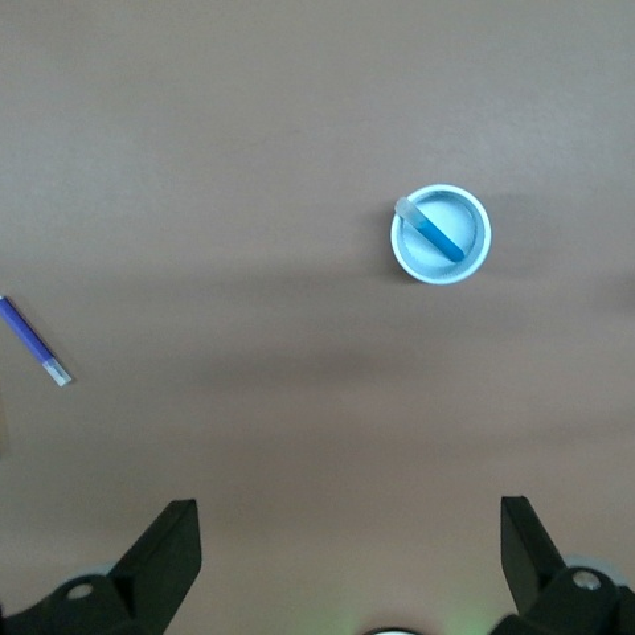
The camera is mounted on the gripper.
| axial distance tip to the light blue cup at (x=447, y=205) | 37.3 centimetres. |
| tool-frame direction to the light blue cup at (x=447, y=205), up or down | Up. |
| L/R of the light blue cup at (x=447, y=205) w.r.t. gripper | Right. |
